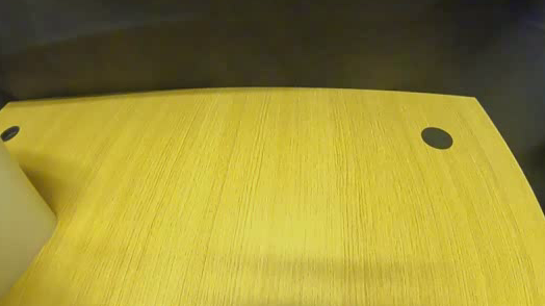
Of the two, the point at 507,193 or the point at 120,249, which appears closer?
the point at 120,249

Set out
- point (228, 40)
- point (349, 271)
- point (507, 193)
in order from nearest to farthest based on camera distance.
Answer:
point (349, 271) → point (507, 193) → point (228, 40)

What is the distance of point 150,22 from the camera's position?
48.7cm

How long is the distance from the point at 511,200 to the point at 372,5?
0.384 meters

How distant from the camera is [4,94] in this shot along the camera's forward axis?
60.3cm

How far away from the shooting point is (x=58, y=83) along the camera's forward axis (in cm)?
58.7

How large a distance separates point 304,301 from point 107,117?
0.499m

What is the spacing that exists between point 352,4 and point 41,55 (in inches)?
22.85

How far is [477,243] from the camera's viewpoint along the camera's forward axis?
0.343 meters

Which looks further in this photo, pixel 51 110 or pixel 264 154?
pixel 51 110

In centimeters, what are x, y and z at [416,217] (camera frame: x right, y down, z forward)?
(18.1, 8.7, 38.1)

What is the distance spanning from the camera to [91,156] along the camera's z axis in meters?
0.487

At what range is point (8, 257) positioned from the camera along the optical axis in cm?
29.8

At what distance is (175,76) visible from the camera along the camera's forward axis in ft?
1.929

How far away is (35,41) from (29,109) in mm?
217

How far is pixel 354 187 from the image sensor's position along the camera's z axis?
16.69 inches

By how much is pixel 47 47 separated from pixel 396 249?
0.693m

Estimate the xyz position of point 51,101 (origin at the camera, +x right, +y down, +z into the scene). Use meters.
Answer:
(-0.501, -0.144, 0.635)

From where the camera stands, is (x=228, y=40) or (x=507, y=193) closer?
(x=507, y=193)

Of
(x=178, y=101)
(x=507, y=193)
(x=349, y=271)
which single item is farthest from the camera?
(x=178, y=101)

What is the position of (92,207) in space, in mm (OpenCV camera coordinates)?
(-248, 83, 407)

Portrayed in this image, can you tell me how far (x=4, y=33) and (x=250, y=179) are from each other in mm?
593

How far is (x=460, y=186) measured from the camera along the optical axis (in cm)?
41.3
